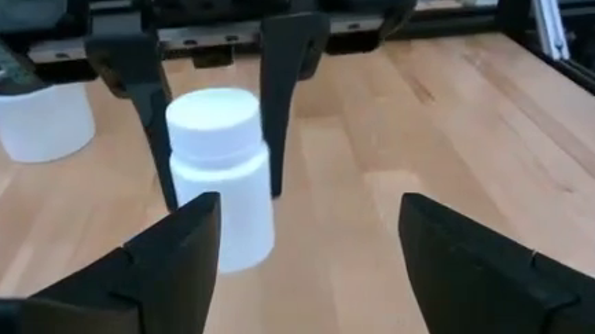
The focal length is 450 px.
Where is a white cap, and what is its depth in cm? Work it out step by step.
Location: (215, 123)
Edge pixels: (167, 130), (260, 121)
Apparent span = √((260 − 167)² + (130 − 121)²) = 93 px
Actual span ≈ 3.5 cm
Distance = focal length × actual span ÷ apparent span = 450 × 3.5 ÷ 93 = 16.9 cm
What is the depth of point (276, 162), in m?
0.193
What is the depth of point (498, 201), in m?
0.353
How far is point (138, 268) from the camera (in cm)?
6.7
